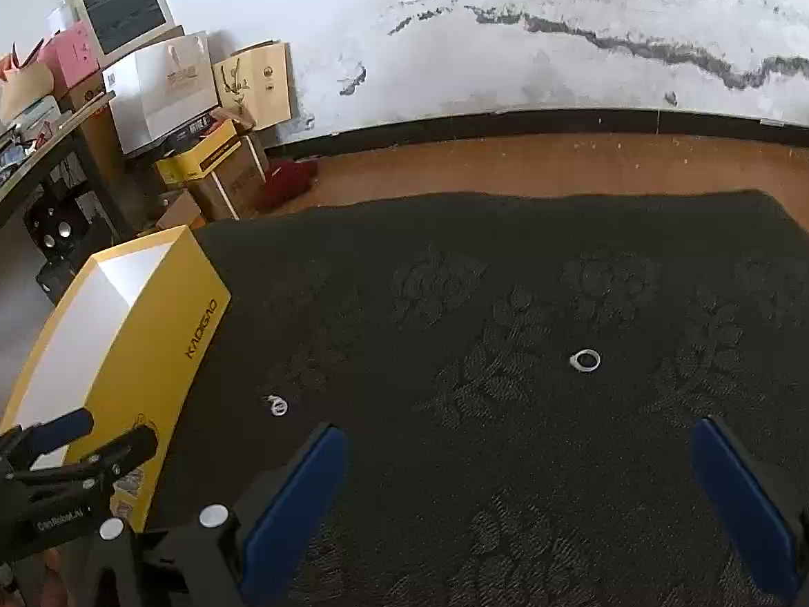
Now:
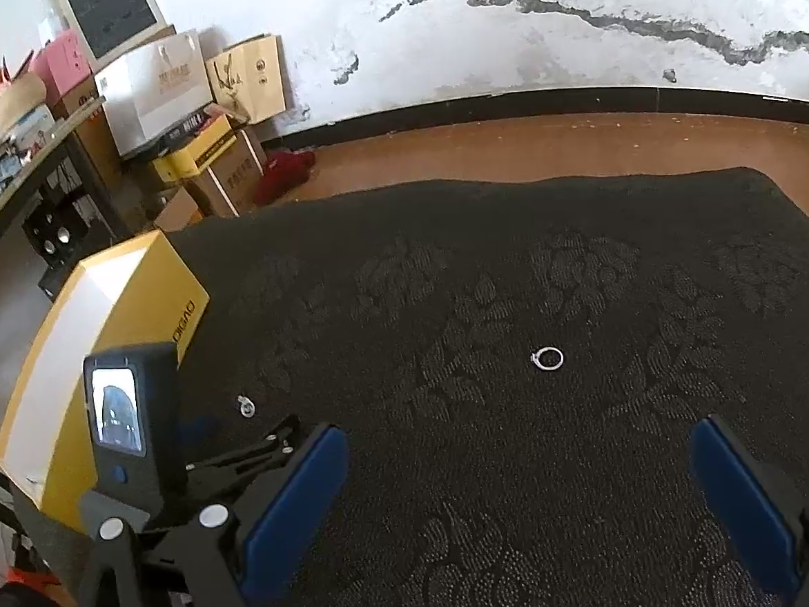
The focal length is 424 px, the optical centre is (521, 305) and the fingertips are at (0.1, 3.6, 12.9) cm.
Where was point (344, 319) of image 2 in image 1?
[381, 322]
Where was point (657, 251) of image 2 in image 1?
[679, 264]
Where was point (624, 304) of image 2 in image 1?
[651, 311]
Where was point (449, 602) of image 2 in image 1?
[499, 592]
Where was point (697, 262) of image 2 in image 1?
[715, 275]
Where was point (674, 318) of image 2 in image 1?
[698, 325]
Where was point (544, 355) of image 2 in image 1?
[581, 357]
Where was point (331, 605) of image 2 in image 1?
[379, 602]
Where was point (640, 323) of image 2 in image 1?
[668, 329]
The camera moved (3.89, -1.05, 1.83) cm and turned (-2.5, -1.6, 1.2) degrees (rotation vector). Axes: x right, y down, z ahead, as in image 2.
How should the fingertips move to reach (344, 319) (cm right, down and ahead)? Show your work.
Same point in image 1: (381, 322)
Lens distortion: too large to triangulate
Depth ≈ 34.3 cm
Right of the camera ≈ -15.3 cm
Down from the camera ≈ 1.2 cm
From the fingertips = (right, down, depth) - fingertips = (-15.3, 1.2, 34.3) - (0.1, 3.6, 12.9) = (-15.4, -2.4, 21.4) cm
Would closing now pinch that exact spot? no
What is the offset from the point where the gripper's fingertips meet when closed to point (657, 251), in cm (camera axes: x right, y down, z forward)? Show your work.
Same point in image 1: (679, 264)
Lens distortion: too large to triangulate
Depth ≈ 35.1 cm
Right of the camera ≈ 11.7 cm
Down from the camera ≈ -4.6 cm
From the fingertips = (right, down, depth) - fingertips = (11.7, -4.6, 35.1) - (0.1, 3.6, 12.9) = (11.6, -8.2, 22.2) cm
Would closing now pinch that exact spot? no
